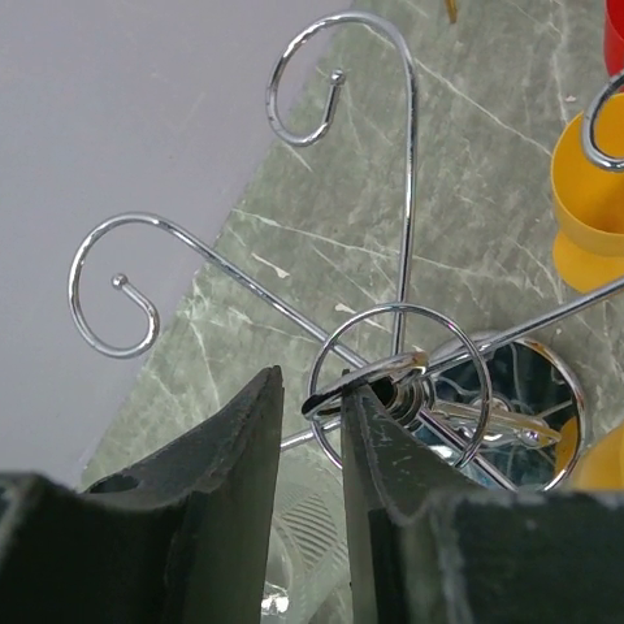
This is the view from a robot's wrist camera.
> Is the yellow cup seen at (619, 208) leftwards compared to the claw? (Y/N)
N.
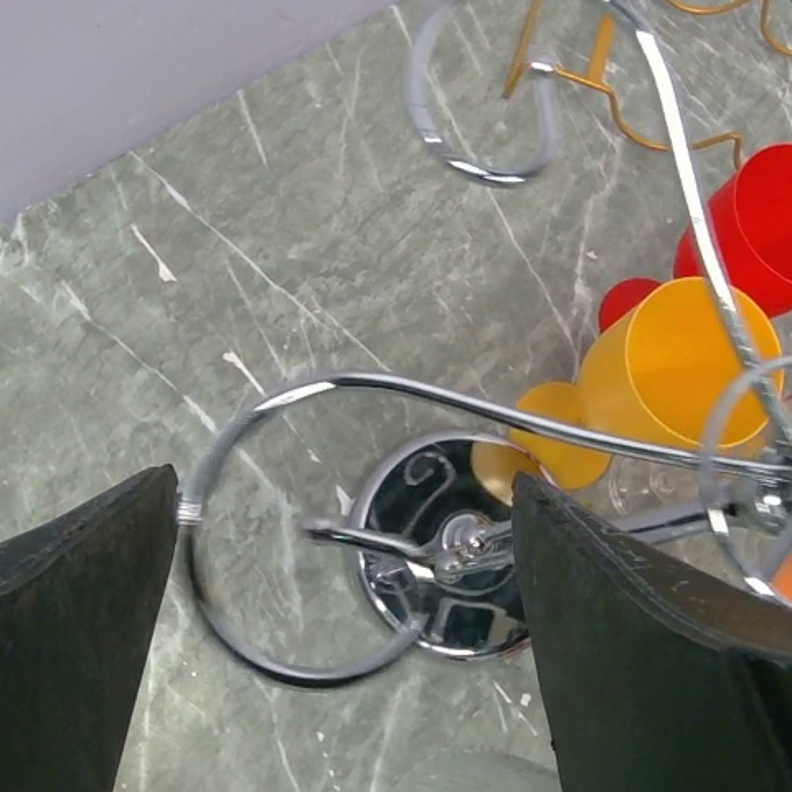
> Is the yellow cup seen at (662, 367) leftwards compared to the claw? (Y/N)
N.
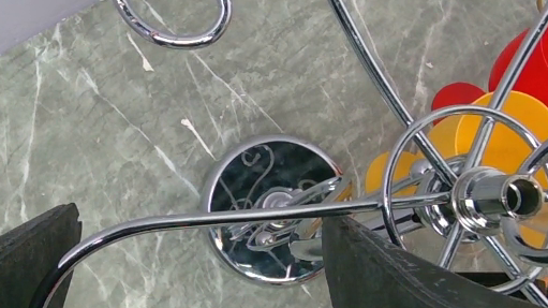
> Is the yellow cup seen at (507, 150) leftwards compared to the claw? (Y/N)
N.
